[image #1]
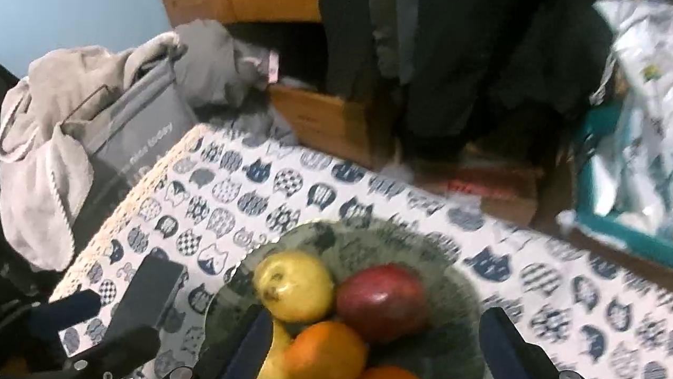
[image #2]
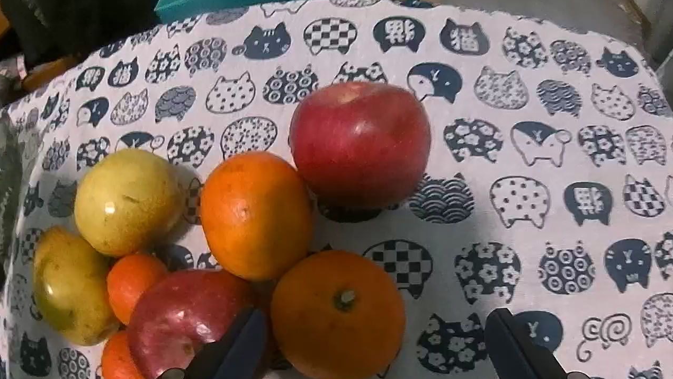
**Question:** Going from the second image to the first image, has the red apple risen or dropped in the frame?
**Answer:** Dropped

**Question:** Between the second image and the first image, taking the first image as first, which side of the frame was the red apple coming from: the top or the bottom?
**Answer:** The bottom

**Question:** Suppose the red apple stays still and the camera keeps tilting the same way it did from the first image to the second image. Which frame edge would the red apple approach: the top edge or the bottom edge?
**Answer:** The top edge

